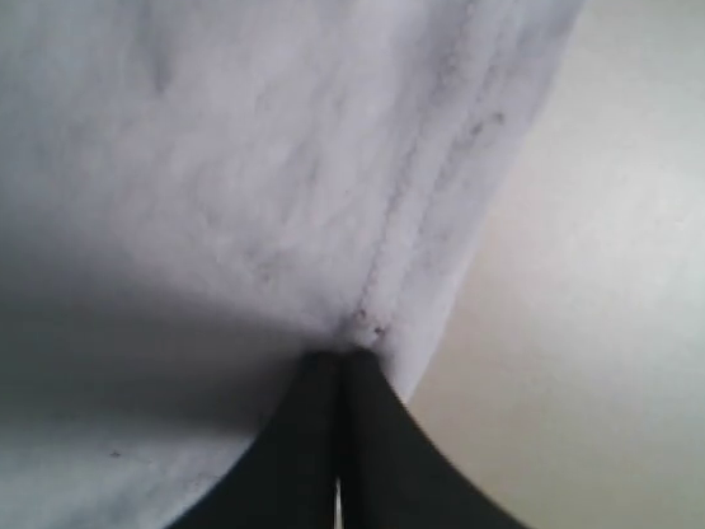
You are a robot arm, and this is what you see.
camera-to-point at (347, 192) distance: 10.1 cm
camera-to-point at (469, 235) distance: 11.4 cm
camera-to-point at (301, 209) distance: 9.9 cm
